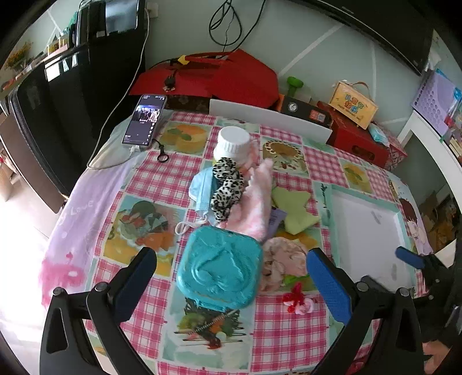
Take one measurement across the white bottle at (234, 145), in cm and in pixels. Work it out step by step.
Actual size ≈ 5.0 cm
Endpoints: (217, 142), (249, 148)
Apparent size = √((249 − 217)² + (148 − 142)²) = 33 px
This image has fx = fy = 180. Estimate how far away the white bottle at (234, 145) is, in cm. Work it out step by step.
Distance from the camera = focal length × actual size / apparent size = 180 × 5.0 / 33 = 27.3 cm
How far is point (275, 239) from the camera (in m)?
0.23
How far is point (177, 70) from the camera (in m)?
0.49
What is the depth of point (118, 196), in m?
0.27
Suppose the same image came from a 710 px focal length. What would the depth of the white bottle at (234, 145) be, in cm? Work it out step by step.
Distance from the camera = focal length × actual size / apparent size = 710 × 5.0 / 33 = 107.6 cm
